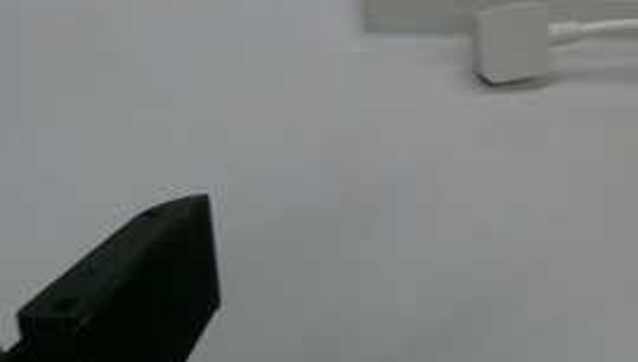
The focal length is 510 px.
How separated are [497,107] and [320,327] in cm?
14.3

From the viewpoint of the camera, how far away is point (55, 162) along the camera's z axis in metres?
0.231

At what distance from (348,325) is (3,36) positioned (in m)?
0.256

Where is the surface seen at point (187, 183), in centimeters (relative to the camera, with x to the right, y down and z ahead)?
(-5.2, 0.1, 21.8)

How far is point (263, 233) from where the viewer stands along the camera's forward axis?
7.82 inches

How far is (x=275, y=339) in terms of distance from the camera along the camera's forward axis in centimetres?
16.8

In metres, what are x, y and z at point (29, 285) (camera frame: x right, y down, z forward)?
(-0.097, 0.035, 0.188)

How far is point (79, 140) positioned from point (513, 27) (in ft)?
0.679

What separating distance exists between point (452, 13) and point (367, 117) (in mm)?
93

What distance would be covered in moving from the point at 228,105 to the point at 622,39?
23.1cm

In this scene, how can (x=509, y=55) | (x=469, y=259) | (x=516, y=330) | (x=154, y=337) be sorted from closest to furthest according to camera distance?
(x=154, y=337)
(x=516, y=330)
(x=469, y=259)
(x=509, y=55)

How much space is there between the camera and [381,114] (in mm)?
244

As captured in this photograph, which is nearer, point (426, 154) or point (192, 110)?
point (426, 154)

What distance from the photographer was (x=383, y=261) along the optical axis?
18.6cm

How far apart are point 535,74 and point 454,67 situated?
4.3 centimetres

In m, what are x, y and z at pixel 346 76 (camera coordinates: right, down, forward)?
(0.015, -0.054, 0.267)

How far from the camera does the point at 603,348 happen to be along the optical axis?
156 mm

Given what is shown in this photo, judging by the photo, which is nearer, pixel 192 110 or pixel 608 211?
pixel 608 211

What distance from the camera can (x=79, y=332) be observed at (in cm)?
6.4

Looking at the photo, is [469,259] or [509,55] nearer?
[469,259]

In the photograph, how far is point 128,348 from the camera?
0.238 ft

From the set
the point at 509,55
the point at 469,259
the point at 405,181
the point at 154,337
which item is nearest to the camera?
the point at 154,337

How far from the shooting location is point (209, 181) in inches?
8.63
